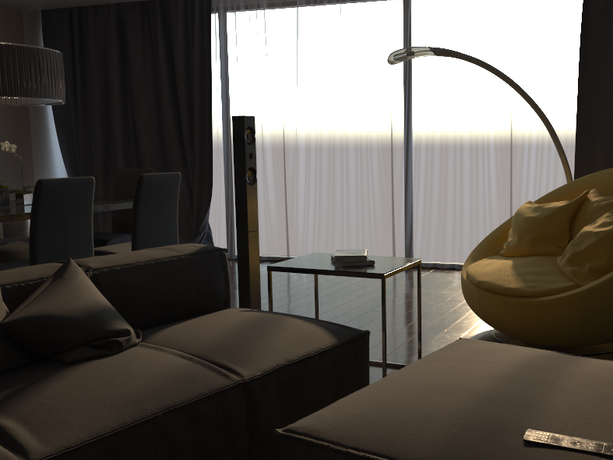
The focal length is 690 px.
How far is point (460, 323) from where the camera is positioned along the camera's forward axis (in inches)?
167

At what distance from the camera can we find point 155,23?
22.7 feet

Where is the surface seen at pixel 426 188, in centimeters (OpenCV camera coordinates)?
(110, -38, 621)

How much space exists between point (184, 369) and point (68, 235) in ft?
6.32

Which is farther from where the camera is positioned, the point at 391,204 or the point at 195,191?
the point at 195,191

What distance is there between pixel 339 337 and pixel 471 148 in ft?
12.6

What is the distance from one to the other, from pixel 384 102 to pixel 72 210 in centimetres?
329

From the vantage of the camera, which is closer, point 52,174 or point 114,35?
point 114,35

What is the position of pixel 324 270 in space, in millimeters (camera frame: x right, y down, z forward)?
(83, 184, 3095)

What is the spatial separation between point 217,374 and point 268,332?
394mm

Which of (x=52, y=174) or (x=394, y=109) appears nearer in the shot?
(x=394, y=109)

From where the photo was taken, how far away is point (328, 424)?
5.80 ft

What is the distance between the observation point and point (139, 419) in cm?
191

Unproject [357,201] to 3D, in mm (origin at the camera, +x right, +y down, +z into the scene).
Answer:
(491, -270, 6499)

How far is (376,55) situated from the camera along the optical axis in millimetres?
6199

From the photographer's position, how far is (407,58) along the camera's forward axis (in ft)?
14.7

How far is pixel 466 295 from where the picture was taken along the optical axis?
396cm

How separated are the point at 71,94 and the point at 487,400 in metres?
6.62

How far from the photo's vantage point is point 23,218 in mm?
4091

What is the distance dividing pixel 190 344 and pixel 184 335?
0.32 feet

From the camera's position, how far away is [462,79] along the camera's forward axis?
19.3 ft

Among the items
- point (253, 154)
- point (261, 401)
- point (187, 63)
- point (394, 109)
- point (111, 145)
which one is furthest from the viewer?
point (111, 145)

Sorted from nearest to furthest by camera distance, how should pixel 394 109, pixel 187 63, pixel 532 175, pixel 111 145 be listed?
1. pixel 532 175
2. pixel 394 109
3. pixel 187 63
4. pixel 111 145
